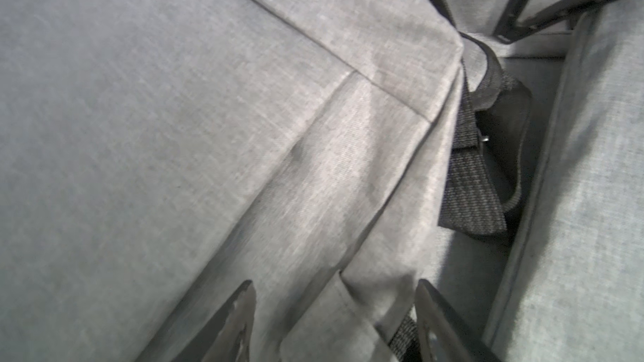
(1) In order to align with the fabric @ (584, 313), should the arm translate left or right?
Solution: Right
